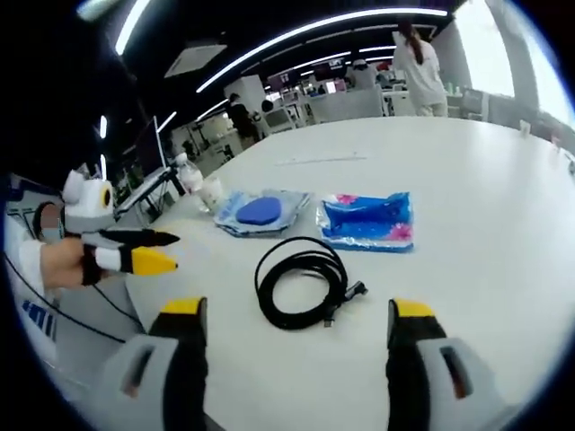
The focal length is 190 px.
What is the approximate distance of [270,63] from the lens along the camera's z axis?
4171 millimetres

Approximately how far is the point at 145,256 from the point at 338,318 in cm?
21.1

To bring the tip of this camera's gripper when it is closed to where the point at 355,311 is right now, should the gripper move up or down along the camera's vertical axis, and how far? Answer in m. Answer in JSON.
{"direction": "down", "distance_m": 0.040}

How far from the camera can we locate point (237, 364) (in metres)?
0.151

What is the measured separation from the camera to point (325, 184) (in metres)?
0.400

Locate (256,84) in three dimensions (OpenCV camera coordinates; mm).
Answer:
(-1218, -4152, 4673)

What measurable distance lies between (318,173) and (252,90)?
5873mm

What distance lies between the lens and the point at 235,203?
0.429 meters

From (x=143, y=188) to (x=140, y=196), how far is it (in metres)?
0.053

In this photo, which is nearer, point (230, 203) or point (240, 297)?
point (240, 297)

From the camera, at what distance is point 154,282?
1.009ft

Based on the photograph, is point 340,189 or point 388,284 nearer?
point 388,284

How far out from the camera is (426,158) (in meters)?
0.362

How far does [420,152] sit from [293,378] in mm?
535

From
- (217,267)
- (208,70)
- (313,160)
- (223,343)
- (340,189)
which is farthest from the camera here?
(208,70)

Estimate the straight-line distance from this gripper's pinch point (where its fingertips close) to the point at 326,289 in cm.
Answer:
8.3

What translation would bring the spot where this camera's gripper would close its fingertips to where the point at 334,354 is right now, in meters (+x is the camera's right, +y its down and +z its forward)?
(0.025, 0.072, 0.012)

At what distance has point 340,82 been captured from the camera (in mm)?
2592

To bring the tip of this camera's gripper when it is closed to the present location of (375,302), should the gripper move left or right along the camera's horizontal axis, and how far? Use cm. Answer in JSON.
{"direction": "right", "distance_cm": 7.1}

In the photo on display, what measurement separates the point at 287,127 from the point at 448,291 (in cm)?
321.2

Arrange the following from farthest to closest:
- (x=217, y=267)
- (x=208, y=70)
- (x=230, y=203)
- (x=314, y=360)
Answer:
1. (x=208, y=70)
2. (x=230, y=203)
3. (x=217, y=267)
4. (x=314, y=360)

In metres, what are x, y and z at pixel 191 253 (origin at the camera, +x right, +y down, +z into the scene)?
(-0.219, 0.074, 0.349)

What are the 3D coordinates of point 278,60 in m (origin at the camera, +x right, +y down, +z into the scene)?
(-0.499, -4.689, 4.105)

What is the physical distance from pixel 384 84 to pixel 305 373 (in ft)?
17.571

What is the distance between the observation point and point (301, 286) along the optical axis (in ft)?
0.710

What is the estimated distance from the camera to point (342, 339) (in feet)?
0.491

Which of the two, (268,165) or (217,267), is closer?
(217,267)
